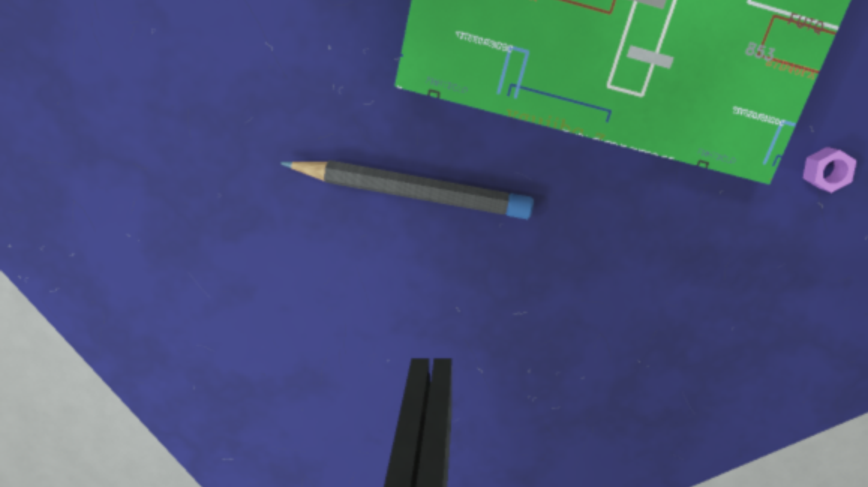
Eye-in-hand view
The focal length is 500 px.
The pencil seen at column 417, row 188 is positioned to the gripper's left.
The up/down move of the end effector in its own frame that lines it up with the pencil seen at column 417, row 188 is 3.1cm up.
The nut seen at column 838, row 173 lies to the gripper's right.
